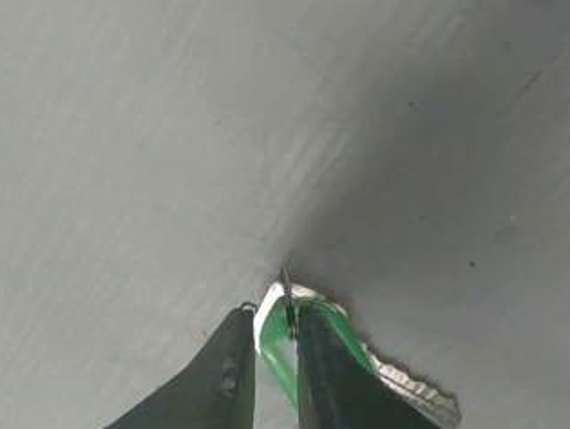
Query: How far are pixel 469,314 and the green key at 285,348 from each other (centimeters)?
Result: 4.3 cm
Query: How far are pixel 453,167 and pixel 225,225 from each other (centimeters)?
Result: 5.2 cm
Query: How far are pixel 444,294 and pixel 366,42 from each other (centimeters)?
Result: 5.5 cm
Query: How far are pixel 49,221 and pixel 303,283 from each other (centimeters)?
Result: 6.6 cm
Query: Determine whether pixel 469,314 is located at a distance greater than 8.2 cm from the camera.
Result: yep
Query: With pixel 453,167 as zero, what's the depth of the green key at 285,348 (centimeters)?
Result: 2.4 cm
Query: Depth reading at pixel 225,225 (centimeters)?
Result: 16.1 cm
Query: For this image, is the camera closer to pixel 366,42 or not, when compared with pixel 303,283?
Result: yep
